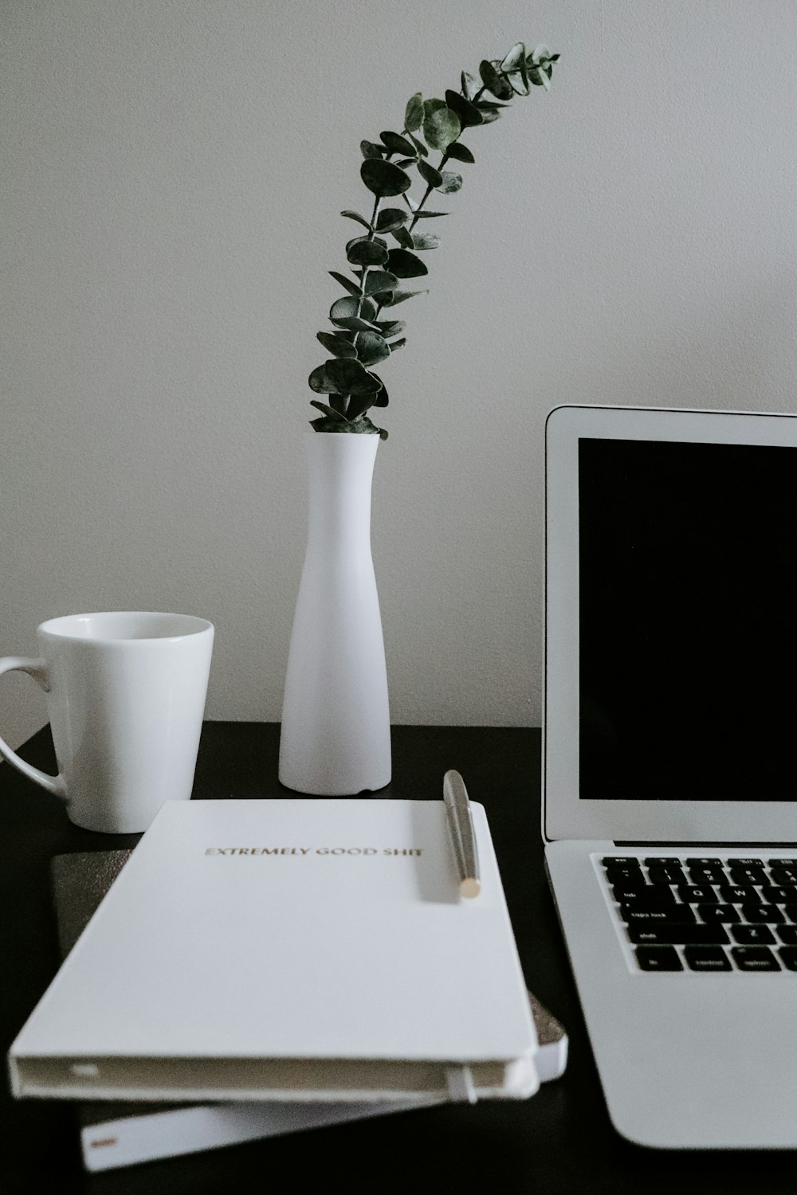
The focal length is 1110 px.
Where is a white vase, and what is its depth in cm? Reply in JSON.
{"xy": [337, 632], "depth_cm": 57.0}
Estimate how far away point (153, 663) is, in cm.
50.3
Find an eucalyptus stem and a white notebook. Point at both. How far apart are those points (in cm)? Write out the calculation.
Eucalyptus stem: pixel (402, 257), depth ≈ 54.9 cm
White notebook: pixel (289, 963), depth ≈ 36.1 cm
Gap in the image plane ≈ 29.0 cm
Depth gap = 54.9 − 36.1 = 18.8 cm
Straight-line distance = √(gap in the image plane² + depth gap²) = √(29.0² + 18.8²) = 34.6 cm
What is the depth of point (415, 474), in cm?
70.5
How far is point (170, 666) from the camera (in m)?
0.51
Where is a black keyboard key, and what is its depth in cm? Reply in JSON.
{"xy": [677, 934], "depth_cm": 43.4}
